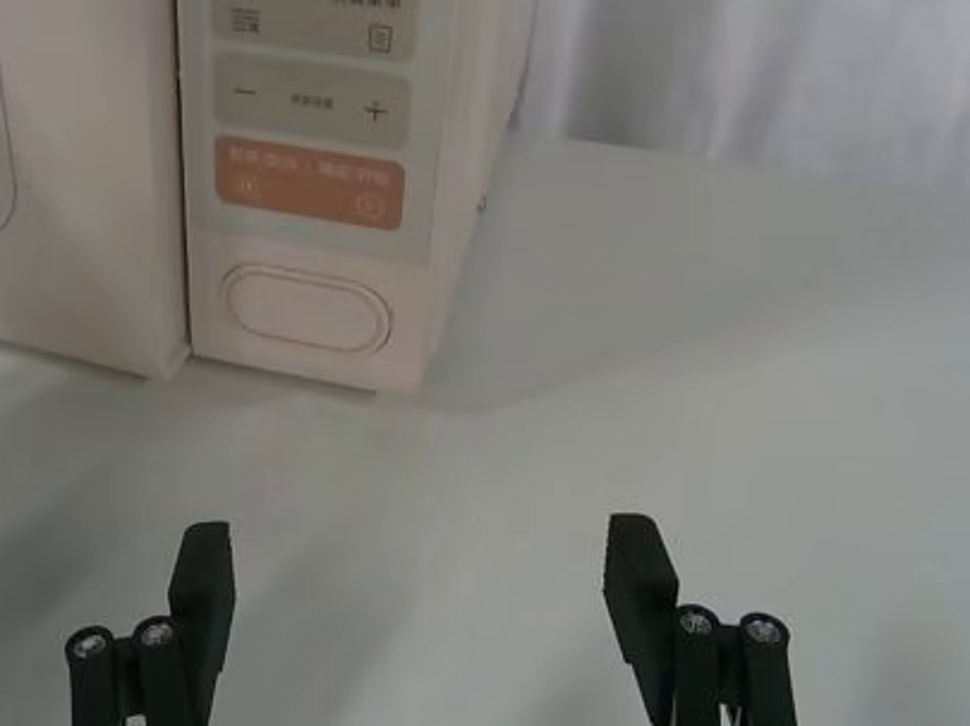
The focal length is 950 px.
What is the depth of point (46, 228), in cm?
31.8
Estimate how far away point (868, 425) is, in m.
0.340
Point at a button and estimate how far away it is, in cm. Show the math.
Pixel: (307, 310)
Edges: (227, 297), (390, 324)
Span in pixels = sqrt((390 - 227)^2 + (324 - 297)^2) = 165 px
True span: about 5.5 cm
Distance = focal length * true span / span in pixels = 950 * 5.5 / 165 = 31.7 cm
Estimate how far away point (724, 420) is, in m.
0.337
